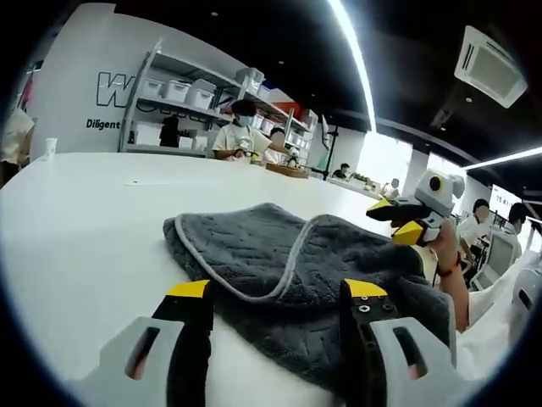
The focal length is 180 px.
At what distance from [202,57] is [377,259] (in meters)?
3.266

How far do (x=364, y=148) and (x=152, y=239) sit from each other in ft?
20.275

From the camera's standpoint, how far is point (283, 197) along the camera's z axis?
0.577 meters

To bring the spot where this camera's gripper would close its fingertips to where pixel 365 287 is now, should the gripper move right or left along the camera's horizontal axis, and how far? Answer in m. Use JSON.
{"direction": "right", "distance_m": 0.057}

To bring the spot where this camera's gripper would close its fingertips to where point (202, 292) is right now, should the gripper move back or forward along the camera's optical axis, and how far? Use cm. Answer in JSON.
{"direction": "back", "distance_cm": 4.3}

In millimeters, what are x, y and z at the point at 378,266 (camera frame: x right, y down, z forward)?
(123, 75, 176)

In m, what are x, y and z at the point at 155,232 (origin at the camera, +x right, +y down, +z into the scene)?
(-0.149, 0.038, 0.188)

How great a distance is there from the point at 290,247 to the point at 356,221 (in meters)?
0.386

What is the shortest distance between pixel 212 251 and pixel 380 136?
20.815ft

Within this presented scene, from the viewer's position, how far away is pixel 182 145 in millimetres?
2187

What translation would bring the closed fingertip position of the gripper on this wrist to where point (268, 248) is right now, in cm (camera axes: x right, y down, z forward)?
(-0.3, 0.1, 7.5)

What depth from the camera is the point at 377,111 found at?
3648 millimetres

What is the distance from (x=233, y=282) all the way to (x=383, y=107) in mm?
4781

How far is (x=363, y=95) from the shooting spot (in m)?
3.080

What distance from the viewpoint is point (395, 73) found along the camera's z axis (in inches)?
73.43

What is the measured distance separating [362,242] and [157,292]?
0.234 metres

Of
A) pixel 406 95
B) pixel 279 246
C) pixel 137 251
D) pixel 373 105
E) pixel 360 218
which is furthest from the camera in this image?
pixel 373 105

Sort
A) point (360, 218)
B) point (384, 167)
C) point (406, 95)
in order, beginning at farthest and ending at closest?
1. point (384, 167)
2. point (406, 95)
3. point (360, 218)

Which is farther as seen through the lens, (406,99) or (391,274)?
(406,99)

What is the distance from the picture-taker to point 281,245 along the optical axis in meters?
0.216

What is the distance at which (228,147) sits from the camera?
1.558 metres

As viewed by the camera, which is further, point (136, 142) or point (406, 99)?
point (406, 99)

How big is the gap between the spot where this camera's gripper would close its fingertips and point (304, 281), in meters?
0.029

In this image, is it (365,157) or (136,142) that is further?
(365,157)

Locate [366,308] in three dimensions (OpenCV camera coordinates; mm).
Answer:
(47, 53, 70)

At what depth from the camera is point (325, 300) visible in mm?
121

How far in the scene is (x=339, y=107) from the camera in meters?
4.169
